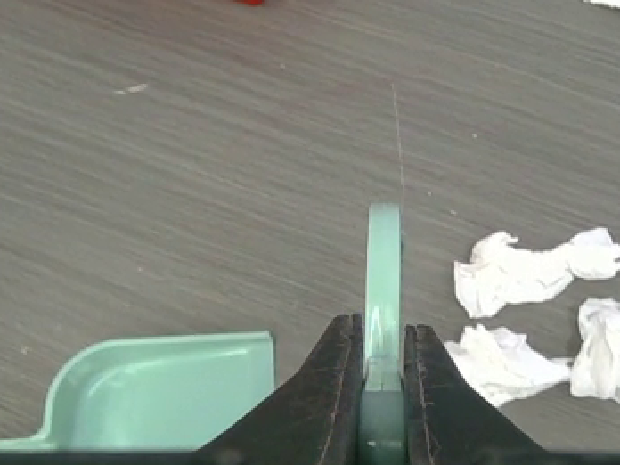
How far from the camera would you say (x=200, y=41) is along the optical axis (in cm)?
55.2

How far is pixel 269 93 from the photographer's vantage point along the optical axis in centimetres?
52.5

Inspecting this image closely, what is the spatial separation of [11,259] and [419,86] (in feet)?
1.006

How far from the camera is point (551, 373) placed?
0.407 meters

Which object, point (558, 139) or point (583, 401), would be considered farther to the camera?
point (558, 139)

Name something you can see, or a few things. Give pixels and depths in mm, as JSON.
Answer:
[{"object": "green brush", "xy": [385, 268], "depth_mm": 133}]

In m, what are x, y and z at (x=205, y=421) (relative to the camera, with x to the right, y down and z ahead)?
(-0.061, 0.113, 0.424)

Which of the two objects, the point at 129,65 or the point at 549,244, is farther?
the point at 129,65

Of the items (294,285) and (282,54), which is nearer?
(294,285)

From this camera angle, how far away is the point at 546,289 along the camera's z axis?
433 mm

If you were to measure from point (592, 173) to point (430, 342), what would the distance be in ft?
1.289

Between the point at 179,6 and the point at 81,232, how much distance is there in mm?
201

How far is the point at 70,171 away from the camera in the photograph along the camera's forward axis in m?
0.513

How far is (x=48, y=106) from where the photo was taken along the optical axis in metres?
0.540

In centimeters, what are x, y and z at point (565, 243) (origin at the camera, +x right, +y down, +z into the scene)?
(16.8, 0.7, 44.3)

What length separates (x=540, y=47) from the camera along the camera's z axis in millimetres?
518

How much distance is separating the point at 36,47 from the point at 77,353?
0.827 ft

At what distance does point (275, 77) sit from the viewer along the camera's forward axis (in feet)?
1.741
